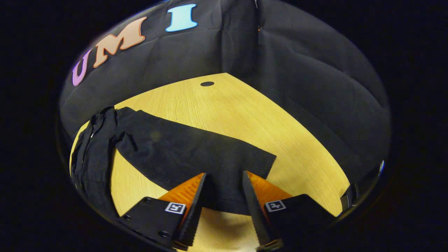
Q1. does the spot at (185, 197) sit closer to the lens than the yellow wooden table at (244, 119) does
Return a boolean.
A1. True

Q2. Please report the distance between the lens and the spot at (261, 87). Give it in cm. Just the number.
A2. 73.6

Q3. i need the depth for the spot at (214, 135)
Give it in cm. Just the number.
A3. 20.0

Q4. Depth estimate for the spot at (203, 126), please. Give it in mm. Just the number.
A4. 221

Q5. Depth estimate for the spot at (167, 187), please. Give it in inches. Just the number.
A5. 5.3

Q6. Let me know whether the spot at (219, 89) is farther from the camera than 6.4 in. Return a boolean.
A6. True

